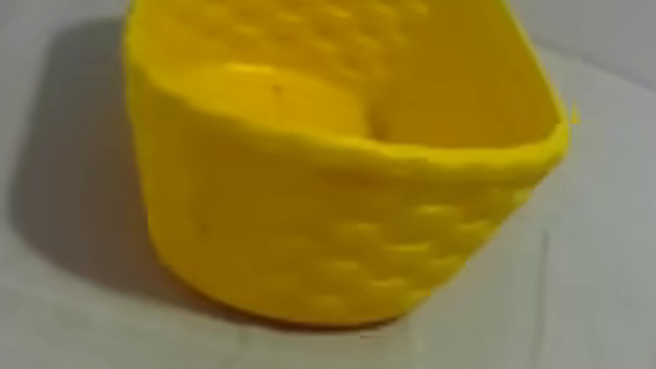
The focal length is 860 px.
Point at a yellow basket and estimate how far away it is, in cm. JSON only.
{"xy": [281, 186], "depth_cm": 32.0}
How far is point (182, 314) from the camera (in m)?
0.385
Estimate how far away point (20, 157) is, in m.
0.438
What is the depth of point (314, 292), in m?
0.374
